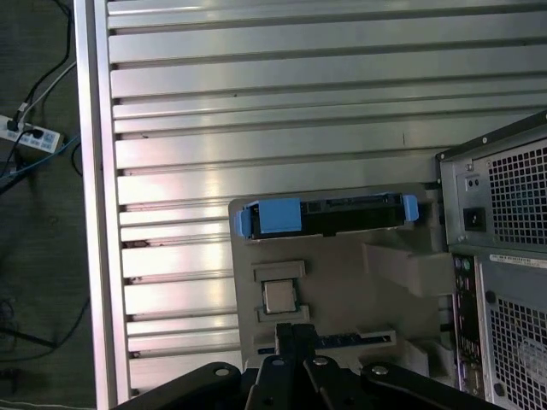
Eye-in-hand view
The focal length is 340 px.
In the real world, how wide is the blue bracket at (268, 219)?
About 2.6 cm
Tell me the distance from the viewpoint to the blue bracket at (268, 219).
About 21.4 cm
